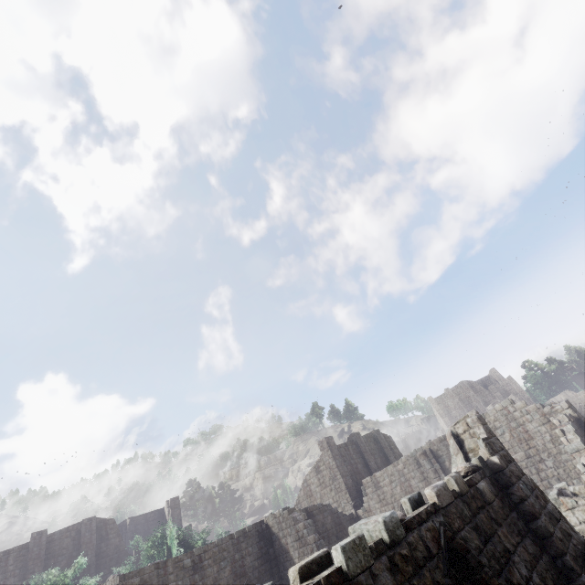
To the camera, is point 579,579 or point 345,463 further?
point 345,463

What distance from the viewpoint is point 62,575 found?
23844mm

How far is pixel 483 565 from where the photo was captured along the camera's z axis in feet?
17.5

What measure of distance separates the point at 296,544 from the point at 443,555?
19.5m

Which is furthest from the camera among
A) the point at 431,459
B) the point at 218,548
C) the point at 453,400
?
the point at 453,400

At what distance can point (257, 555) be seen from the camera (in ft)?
67.6

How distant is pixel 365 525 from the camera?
4.75m

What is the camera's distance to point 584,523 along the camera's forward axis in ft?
33.2

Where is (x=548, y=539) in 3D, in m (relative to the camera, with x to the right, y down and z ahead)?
(6.03, 5.81, 6.88)

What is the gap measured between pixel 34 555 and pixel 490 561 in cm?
4321

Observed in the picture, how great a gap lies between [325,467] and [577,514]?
24059 millimetres

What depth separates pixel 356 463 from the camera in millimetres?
31953

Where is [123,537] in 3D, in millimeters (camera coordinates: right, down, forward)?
(-22846, 33248, 39625)

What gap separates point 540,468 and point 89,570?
42.2 m

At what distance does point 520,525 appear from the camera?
22.9 ft

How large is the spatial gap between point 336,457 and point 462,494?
2736 centimetres

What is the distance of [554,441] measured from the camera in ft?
59.7

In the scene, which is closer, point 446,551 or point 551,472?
point 446,551

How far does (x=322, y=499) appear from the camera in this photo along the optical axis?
3048cm

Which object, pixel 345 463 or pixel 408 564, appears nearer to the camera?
pixel 408 564

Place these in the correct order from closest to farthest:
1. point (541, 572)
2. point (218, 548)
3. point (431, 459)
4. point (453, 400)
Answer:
point (541, 572) → point (218, 548) → point (431, 459) → point (453, 400)

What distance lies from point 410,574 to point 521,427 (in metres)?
20.8

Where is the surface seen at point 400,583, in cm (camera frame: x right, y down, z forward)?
(154, 414, 416)
